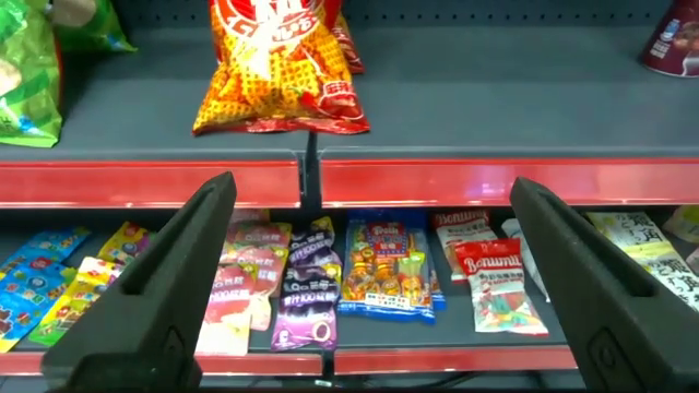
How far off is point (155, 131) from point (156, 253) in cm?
25.5

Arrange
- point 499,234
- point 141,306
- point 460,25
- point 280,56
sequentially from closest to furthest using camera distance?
1. point 141,306
2. point 280,56
3. point 460,25
4. point 499,234

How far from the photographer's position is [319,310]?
58.0cm

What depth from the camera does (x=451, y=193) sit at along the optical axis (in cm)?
28.5

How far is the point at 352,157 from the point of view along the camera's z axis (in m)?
0.280

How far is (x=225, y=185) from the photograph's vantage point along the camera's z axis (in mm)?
119

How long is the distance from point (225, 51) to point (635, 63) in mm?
436

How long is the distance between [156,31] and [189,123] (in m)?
0.242

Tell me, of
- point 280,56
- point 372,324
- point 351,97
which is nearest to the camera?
point 280,56

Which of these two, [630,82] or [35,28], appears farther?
[630,82]

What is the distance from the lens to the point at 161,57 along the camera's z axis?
1.343ft

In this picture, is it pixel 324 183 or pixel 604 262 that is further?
pixel 324 183

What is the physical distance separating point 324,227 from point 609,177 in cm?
48.6

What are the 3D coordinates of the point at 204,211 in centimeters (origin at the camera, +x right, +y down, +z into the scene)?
(-4.3, 0.2, 10.6)

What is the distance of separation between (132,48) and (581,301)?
19.70 inches

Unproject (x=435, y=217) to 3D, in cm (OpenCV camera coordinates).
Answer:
(16.8, 2.5, 71.4)

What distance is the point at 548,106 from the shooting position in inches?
13.13

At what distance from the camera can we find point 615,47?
1.431ft

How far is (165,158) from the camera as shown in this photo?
0.926 feet

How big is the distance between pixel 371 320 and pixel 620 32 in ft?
1.744

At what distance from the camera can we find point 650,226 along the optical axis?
715 mm

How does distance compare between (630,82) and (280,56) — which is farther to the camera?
(630,82)

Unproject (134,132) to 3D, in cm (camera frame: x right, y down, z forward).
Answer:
(-18.1, -6.1, 30.2)
